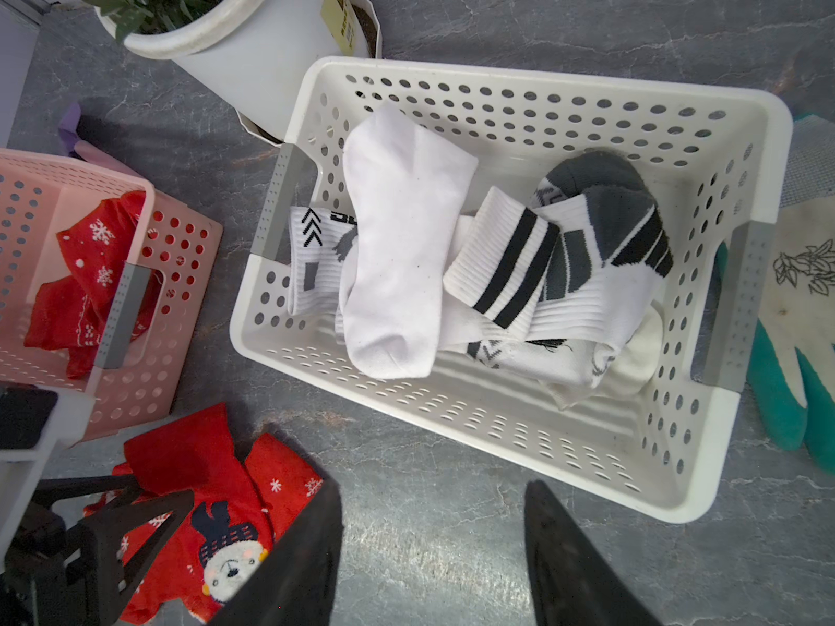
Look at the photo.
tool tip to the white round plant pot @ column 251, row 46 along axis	21.1 cm.
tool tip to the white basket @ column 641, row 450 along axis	9.9 cm.
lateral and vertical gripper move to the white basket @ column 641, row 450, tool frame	Right: 13.3 cm, down: 8.9 cm.
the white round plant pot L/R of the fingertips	Left.
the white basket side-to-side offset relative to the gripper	Right: 13.3 cm.
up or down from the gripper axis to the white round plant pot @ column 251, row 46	Up.
